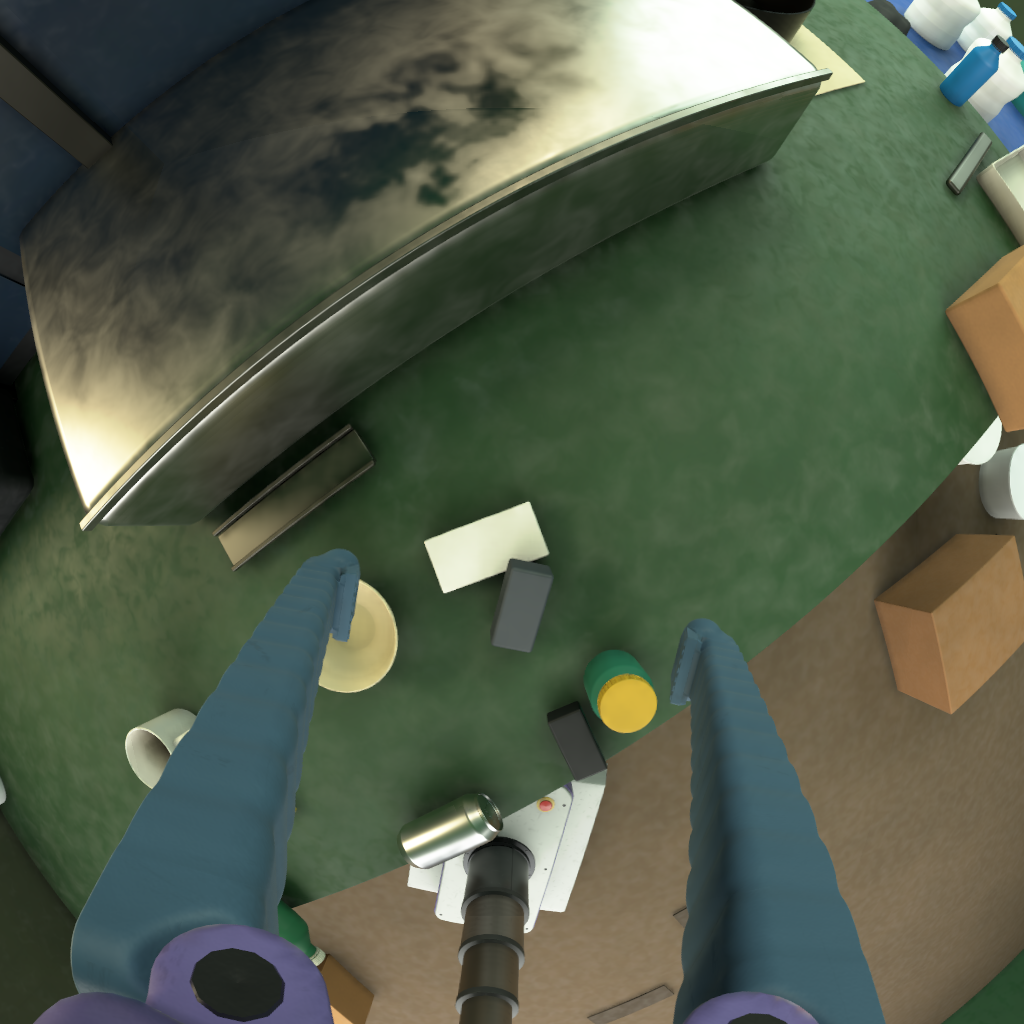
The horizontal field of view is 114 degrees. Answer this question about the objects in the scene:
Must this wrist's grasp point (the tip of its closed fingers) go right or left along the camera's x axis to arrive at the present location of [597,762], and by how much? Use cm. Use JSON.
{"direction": "right", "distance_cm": 9.2}

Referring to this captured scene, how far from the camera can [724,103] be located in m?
0.358

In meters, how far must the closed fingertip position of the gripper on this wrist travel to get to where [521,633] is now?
0.230

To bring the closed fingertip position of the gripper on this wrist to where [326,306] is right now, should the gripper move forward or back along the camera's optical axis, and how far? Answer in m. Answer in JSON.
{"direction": "forward", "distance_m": 0.067}

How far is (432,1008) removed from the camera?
4.605 ft

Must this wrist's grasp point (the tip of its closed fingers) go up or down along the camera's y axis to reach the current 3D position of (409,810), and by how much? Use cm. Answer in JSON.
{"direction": "down", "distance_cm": 30.4}

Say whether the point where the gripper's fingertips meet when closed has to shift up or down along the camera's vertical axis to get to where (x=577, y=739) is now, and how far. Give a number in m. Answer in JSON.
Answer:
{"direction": "down", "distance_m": 0.183}

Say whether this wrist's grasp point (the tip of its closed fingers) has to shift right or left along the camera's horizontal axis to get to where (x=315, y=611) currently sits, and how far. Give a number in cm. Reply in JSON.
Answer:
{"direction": "left", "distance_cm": 7.8}

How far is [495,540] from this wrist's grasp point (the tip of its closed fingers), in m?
0.247

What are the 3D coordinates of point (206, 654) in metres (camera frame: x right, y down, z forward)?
(-0.395, 0.184, 0.568)

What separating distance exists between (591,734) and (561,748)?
0.037 metres

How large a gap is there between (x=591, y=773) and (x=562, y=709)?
0.273 feet

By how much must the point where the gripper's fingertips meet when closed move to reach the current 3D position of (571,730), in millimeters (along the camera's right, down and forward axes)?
(62, 172, 229)

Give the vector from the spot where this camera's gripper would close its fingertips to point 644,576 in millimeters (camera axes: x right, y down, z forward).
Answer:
(144, 5, 260)

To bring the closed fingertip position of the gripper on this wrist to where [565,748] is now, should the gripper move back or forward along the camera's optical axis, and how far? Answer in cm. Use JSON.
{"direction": "forward", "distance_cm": 22.9}

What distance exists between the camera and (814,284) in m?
0.556

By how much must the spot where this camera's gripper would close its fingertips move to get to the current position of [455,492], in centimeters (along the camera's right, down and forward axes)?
(-6.5, -8.8, 26.7)

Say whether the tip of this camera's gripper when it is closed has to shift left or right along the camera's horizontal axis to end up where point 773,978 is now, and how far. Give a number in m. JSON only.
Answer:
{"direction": "right", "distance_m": 0.031}

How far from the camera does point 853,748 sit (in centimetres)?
138.7

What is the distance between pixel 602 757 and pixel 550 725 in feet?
0.239
